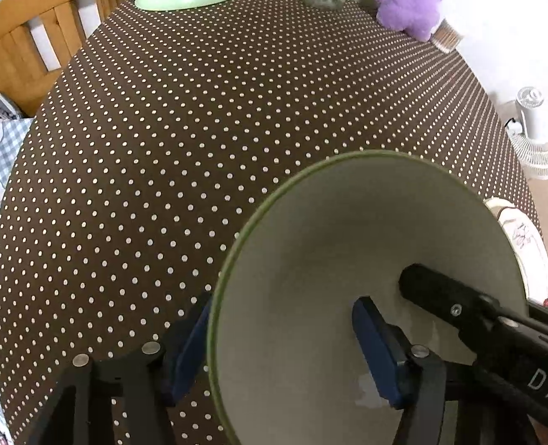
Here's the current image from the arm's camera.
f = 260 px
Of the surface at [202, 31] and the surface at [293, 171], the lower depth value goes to the surface at [293, 171].
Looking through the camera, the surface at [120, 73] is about 0.192 m away.
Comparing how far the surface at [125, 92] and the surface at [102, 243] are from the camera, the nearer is the surface at [102, 243].
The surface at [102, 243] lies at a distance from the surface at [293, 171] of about 0.143 m.
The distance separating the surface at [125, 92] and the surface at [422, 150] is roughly 0.289 m.
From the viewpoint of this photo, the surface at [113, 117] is 0.173 m away.
